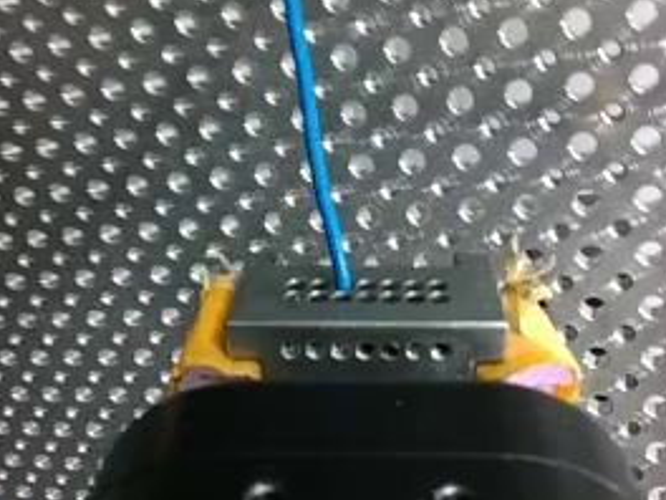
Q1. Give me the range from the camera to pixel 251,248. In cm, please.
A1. 30.4 centimeters

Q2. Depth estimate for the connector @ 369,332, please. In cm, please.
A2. 11.1 centimeters

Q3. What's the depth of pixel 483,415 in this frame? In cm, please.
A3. 8.3 centimeters

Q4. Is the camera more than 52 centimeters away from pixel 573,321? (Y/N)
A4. N

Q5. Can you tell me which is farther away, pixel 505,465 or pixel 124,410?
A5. pixel 124,410

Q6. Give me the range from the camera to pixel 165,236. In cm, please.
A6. 31.7 centimeters

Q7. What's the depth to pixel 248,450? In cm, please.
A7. 8.0 centimeters

